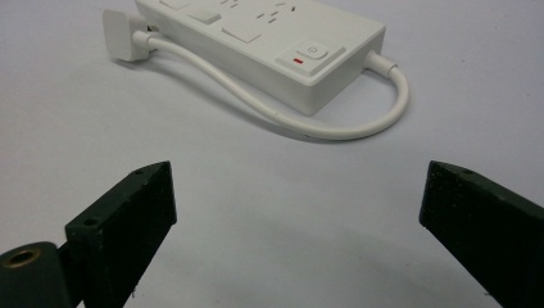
What's the z-distance of pixel [461, 66] from the camera? Reply in plain English.
The distance from the camera to pixel [461, 66] is 196 mm.
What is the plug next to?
The white power strip
How much further away from here is the plug @ [121, 26] than pixel [363, 231]? Reply in plain English.
In this image, the plug @ [121, 26] is behind pixel [363, 231] by roughly 84 mm.
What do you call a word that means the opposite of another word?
An antonym
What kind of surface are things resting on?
A plain, pale, flat surface
Give the 3D distance separating pixel [363, 231] and the plug @ [121, 26]. Reply in plain English.
The distance from pixel [363, 231] to the plug @ [121, 26] is 222 mm.
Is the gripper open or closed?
Open
